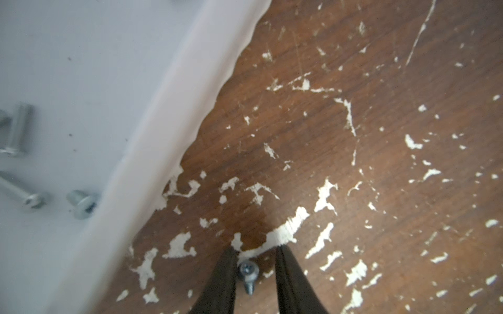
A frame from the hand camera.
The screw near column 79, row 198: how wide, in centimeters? about 1.2 centimeters
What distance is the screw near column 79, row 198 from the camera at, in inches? about 3.2 inches
